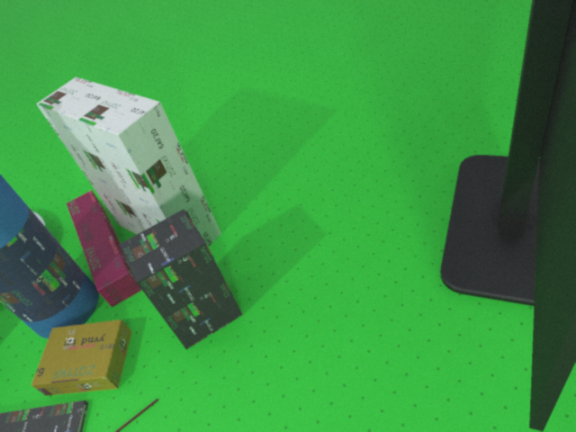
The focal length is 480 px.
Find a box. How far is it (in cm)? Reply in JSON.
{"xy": [181, 278], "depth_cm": 47.4}
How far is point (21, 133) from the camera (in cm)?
95.8
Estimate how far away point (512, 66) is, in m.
0.775
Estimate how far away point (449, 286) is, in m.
0.519
